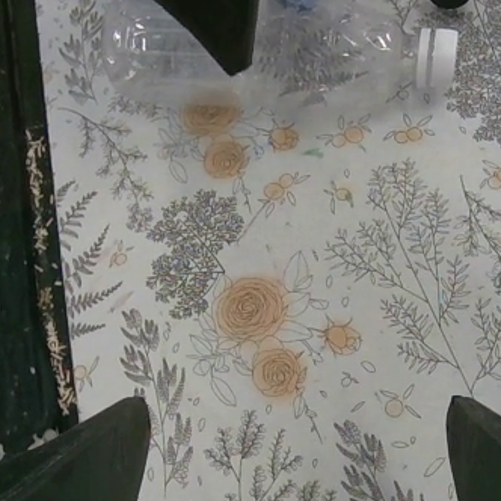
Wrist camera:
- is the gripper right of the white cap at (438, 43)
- no
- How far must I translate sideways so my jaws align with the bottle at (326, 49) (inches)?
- Estimate: 0.6 inches to the right.
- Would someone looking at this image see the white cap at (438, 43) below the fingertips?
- No.
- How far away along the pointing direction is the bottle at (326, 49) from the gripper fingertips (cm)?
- The bottle at (326, 49) is 31.7 centimetres ahead.
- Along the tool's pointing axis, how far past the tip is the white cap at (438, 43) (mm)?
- 248 millimetres forward.
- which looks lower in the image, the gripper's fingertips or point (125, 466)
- Point (125, 466) is lower in the image.
